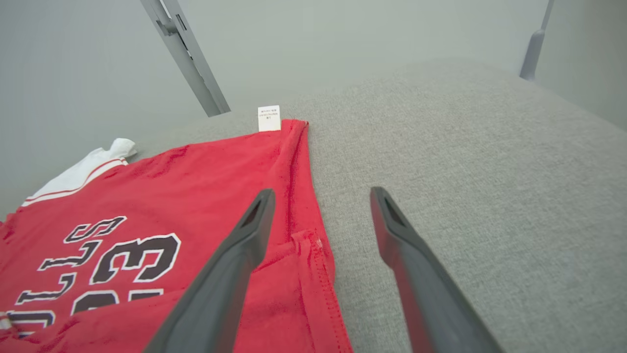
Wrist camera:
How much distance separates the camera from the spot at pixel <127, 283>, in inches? ~7.3 in
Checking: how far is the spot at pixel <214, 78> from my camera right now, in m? ~0.664 m
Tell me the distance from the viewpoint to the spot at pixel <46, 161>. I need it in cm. ~75.4 cm
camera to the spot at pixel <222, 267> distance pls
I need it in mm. ~70 mm
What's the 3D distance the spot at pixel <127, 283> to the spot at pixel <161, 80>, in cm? ~64.5 cm
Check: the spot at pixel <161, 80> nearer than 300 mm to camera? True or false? False
